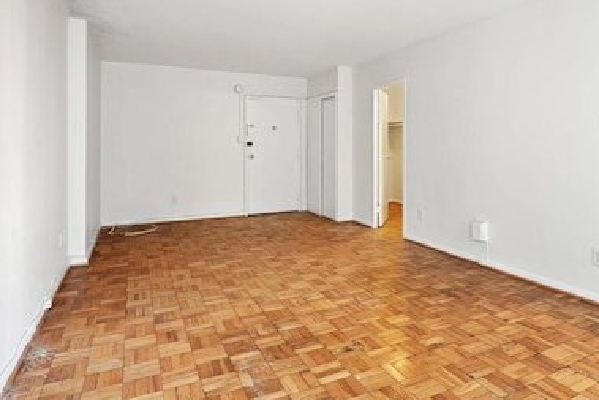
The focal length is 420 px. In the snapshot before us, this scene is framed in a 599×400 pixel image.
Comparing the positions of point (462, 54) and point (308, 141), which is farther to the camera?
point (308, 141)

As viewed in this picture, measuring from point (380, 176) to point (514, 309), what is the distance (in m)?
3.00

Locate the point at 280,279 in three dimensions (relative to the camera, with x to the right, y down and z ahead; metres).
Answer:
(-0.12, 0.62, 3.55)

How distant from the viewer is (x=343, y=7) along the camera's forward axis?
3.27 m

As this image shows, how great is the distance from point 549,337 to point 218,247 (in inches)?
131

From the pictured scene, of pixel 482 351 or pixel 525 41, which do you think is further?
pixel 525 41

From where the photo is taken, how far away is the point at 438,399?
1.81 metres

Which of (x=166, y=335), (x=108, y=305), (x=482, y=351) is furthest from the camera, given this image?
(x=108, y=305)

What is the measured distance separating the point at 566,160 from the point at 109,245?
4503 millimetres

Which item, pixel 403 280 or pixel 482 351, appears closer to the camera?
pixel 482 351

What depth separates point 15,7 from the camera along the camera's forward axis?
2.29 m

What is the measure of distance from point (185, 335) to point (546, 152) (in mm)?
2753

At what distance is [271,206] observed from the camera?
6.79 metres

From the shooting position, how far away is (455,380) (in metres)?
1.93

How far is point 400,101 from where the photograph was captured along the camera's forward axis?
739 cm

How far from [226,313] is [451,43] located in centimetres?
309

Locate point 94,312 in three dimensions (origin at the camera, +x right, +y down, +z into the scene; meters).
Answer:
(-1.28, 0.70, 3.03)

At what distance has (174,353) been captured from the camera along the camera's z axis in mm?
2402

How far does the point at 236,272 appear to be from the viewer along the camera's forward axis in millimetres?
3775

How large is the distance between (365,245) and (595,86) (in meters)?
2.71

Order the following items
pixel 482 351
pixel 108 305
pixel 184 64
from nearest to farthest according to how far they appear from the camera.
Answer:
pixel 482 351, pixel 108 305, pixel 184 64

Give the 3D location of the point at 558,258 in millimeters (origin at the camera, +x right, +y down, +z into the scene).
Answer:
(1935, 439, 2912)

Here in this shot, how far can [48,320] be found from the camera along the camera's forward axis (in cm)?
294
